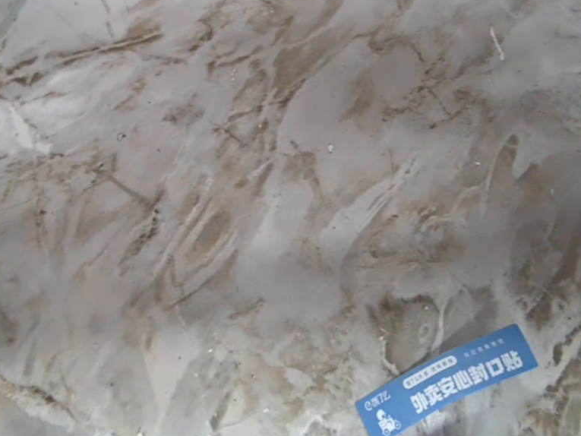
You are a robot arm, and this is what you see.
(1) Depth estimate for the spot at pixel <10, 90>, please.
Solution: about 21.3cm
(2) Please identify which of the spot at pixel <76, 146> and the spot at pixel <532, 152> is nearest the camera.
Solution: the spot at pixel <76, 146>
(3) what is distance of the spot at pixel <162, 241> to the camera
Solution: about 22.8cm
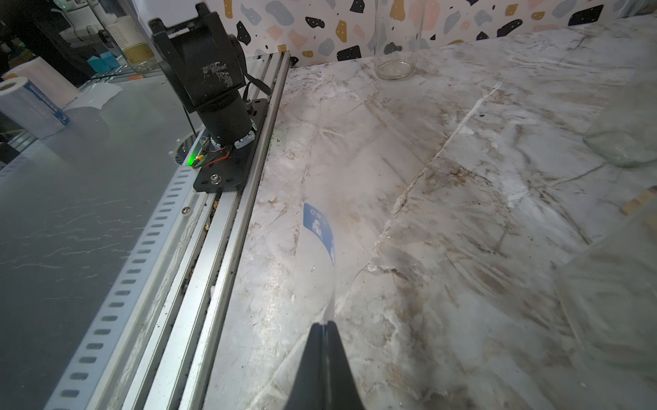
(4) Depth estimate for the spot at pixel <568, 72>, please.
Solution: about 34.9cm
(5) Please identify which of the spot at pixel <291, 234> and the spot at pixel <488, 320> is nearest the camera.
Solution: the spot at pixel <488, 320>
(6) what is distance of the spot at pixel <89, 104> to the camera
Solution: about 51.9cm
